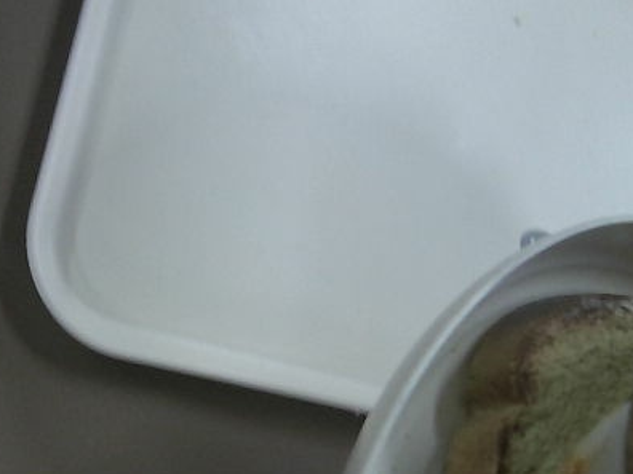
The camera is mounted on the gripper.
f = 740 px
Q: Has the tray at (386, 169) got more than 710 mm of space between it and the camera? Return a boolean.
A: false
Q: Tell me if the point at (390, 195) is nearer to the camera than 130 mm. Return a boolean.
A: false
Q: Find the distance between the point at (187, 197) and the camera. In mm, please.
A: Close to 248 mm.
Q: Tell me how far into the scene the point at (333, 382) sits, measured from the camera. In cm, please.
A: It's about 26.3 cm away.
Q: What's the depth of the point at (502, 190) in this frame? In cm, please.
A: It's 31.2 cm away.
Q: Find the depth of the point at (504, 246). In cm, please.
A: About 30.9 cm.
